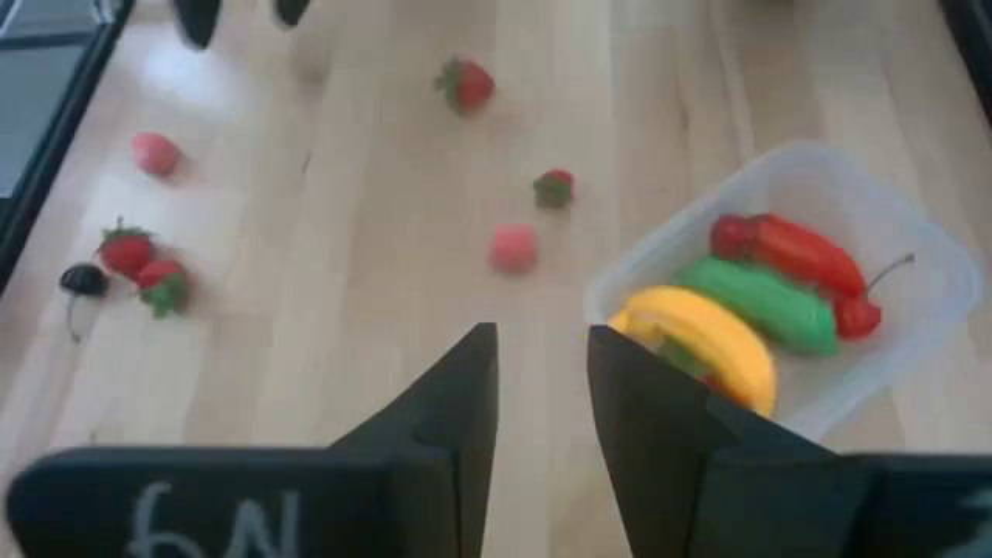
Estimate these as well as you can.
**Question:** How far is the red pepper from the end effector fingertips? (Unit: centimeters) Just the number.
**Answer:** 24.3

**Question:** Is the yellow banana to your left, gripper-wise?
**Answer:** no

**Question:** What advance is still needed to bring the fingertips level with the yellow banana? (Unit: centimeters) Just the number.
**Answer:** 14.3

